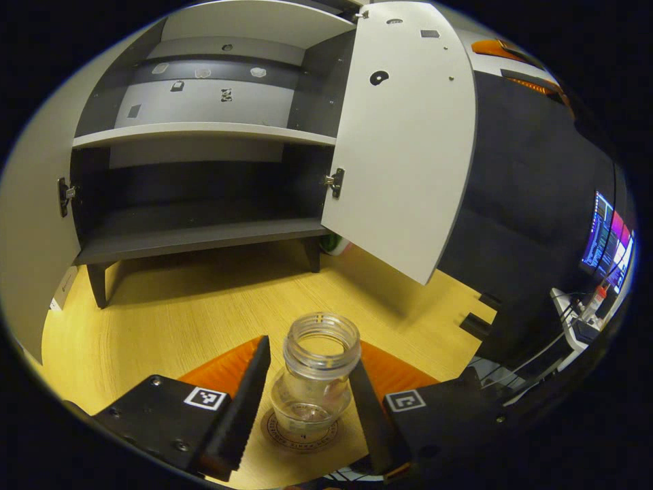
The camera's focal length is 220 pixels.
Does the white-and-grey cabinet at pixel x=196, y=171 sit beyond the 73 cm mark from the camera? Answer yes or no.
no
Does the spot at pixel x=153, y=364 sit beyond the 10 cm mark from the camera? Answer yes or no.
yes
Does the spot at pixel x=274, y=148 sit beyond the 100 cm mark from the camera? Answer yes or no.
no
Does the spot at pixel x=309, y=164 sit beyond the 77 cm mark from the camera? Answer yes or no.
no
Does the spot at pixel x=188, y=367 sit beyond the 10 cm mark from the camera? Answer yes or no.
yes
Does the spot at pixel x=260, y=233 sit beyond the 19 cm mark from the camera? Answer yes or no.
yes
